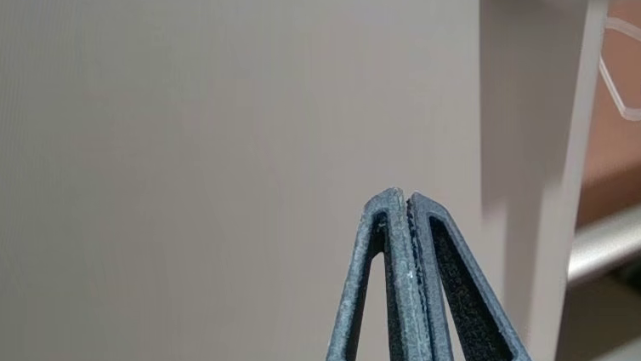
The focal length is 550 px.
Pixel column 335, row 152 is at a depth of 13.0 inches.
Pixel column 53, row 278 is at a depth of 11.7 inches.
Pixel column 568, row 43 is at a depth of 14.2 inches.
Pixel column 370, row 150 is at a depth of 13.4 inches.
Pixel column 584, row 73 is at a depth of 14.9 inches.
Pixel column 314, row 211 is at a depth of 13.6 inches.
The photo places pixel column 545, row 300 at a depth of 20.0 inches.
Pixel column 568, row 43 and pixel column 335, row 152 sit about 6.8 inches from each other.
